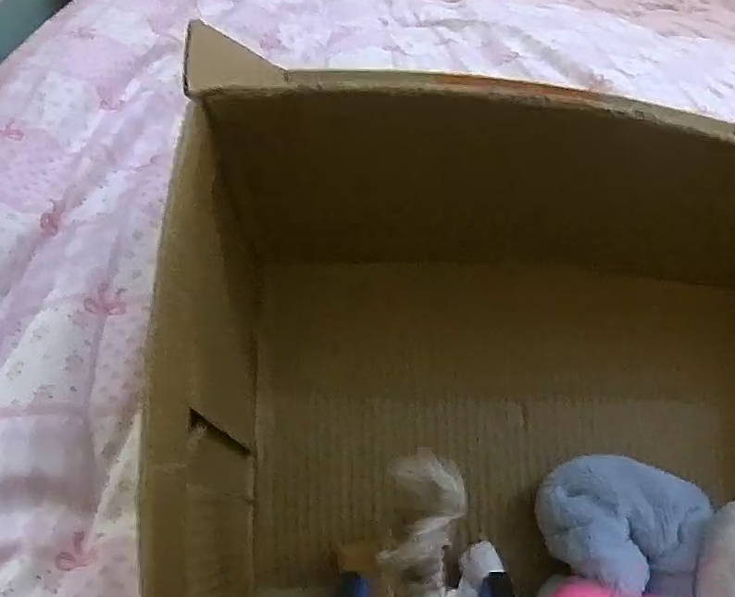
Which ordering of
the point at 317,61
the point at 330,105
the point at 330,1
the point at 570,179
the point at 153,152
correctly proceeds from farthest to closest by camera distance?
the point at 330,1, the point at 317,61, the point at 153,152, the point at 570,179, the point at 330,105

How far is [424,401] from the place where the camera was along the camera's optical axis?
21.8 centimetres

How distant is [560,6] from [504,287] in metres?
0.722

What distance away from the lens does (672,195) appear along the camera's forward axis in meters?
0.179

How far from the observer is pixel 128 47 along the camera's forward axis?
0.420 m

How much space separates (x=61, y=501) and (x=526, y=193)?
0.225 meters

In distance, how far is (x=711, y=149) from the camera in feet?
0.498

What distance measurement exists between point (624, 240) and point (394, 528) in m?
0.144

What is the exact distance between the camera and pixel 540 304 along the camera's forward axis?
234mm

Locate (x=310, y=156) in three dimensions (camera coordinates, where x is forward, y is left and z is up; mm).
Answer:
(172, 18, 44)

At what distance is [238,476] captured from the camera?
18.6 centimetres

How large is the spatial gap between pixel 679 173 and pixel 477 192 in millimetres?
69

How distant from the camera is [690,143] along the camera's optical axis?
151mm

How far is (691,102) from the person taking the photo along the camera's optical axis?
51.9 centimetres

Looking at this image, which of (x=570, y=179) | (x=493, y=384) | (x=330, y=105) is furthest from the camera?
(x=493, y=384)

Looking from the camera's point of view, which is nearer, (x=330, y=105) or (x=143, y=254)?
(x=330, y=105)

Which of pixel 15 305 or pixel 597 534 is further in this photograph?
pixel 15 305

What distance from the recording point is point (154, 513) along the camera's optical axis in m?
0.108

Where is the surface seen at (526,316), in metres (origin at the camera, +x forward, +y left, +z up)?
(0.232, -0.066, -0.006)

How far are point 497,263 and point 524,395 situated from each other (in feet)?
0.190

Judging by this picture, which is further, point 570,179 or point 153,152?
point 153,152

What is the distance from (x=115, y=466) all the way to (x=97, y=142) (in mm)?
233

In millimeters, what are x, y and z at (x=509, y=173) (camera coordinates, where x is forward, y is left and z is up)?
(179, -44, 42)
